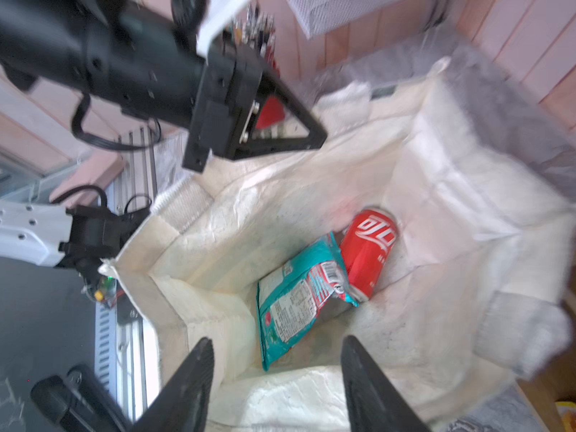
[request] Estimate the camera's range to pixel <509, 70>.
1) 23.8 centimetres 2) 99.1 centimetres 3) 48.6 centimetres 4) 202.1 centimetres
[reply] 3
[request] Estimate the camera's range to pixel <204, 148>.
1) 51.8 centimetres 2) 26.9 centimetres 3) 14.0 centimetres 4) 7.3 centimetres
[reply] 3
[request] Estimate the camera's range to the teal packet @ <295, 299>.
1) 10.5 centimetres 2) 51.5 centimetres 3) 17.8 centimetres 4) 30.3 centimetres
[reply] 4
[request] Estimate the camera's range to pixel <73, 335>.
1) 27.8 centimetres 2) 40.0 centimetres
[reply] 2
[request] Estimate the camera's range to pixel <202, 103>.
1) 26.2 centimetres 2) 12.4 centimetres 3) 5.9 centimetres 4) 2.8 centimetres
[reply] 2
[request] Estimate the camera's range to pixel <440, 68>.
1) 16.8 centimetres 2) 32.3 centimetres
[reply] 1
